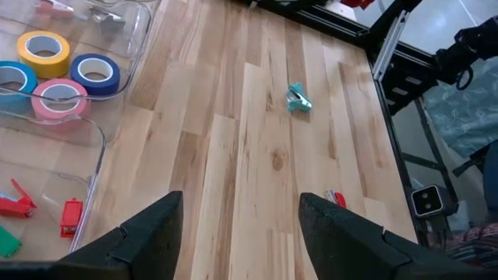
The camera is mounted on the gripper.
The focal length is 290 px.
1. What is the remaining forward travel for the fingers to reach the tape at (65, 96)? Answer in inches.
Approximately 10.5 inches.
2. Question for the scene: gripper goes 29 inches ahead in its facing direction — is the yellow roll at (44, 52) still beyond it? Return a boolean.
False
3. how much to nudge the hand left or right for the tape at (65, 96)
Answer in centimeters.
Left 20.2 centimeters.
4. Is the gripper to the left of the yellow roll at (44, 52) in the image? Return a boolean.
False
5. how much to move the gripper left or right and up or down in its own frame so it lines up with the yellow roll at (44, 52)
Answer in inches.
Left 9.6 inches and up 2.4 inches.
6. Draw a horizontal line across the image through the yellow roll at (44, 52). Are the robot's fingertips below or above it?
Below.
